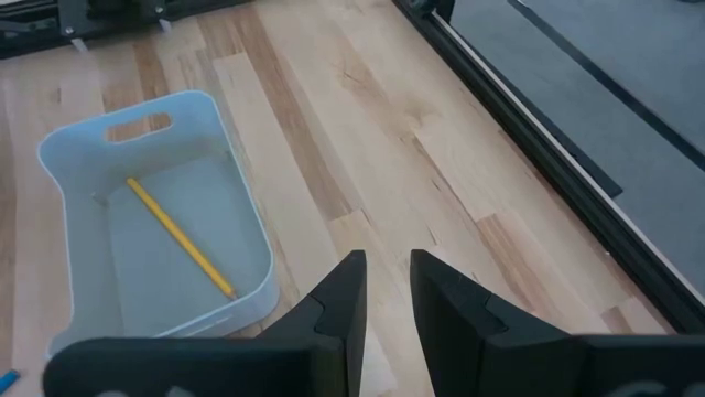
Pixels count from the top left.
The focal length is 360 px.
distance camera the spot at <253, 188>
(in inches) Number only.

14.0

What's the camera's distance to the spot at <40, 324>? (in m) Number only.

0.286

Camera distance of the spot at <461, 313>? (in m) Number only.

0.071

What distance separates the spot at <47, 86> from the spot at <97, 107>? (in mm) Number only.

77

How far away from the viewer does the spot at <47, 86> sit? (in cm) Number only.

42.0

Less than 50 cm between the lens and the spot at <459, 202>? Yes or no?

yes

